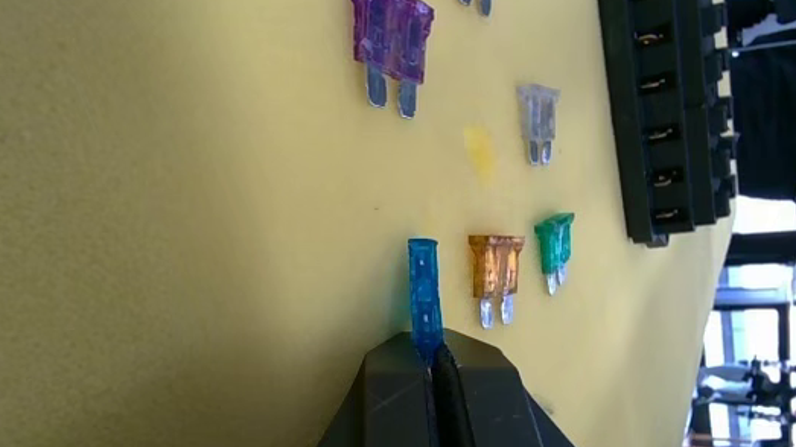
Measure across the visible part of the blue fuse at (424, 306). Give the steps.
True size ≈ 2.1 cm
Edges: (420, 237), (429, 363)
Size in pixels = √((429 − 420)² + (363 − 237)²) = 126 px
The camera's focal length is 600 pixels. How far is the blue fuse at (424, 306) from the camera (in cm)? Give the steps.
Distance from the camera = focal length × true size / size in pixels = 600 × 2.1 / 126 = 10.0 cm
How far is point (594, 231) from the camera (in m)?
0.19
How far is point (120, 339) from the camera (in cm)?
6.2
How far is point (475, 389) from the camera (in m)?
0.07
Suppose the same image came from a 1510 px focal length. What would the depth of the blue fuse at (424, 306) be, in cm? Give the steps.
Distance from the camera = focal length × true size / size in pixels = 1510 × 2.1 / 126 = 25.2 cm
